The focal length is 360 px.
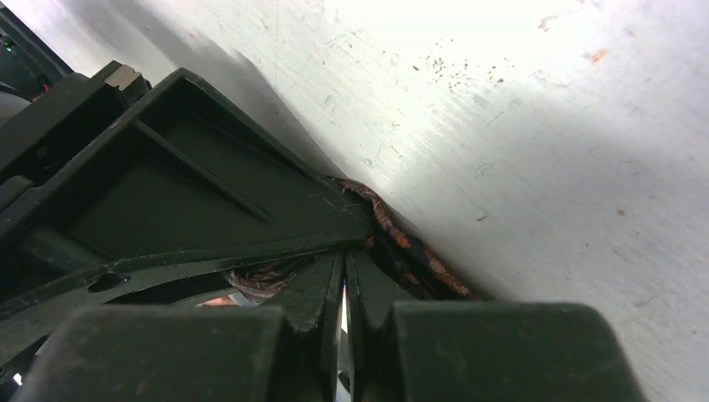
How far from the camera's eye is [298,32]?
0.097 meters

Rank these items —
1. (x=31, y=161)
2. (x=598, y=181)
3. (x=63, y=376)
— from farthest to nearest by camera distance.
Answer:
(x=31, y=161)
(x=598, y=181)
(x=63, y=376)

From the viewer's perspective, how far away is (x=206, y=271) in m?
0.111

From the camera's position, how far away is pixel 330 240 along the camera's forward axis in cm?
11.9

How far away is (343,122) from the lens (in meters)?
0.110

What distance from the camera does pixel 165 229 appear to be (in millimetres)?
106

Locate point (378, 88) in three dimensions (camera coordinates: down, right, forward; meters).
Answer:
(-0.028, 0.007, 0.091)

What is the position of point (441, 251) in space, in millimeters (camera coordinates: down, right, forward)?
(17, 30, 121)

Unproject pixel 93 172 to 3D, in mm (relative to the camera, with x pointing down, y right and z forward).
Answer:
(-8, -71, 99)

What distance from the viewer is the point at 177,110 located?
118 mm

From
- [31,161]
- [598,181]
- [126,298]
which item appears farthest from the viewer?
[126,298]

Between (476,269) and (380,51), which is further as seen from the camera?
(476,269)

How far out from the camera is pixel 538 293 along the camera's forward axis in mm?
102

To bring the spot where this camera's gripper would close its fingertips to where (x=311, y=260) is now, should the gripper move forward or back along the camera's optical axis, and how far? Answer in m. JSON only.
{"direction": "back", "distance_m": 0.030}

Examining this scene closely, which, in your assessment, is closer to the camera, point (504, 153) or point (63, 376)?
point (63, 376)

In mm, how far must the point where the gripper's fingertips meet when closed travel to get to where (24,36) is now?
472

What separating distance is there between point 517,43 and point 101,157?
10.6cm

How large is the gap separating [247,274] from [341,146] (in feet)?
0.170

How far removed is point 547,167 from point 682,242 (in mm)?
26

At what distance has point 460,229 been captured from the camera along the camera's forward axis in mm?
106

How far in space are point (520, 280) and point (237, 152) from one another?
0.319 ft

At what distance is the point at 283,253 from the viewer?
0.374 ft

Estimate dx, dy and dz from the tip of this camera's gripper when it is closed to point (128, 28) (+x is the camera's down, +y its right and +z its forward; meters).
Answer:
(-0.103, -0.107, 0.027)

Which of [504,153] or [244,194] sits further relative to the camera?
[244,194]

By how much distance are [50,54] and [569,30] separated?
1.675 feet

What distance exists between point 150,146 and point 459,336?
0.109 m

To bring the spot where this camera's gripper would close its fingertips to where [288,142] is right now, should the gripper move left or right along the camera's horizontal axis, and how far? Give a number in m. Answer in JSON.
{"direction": "left", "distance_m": 0.022}
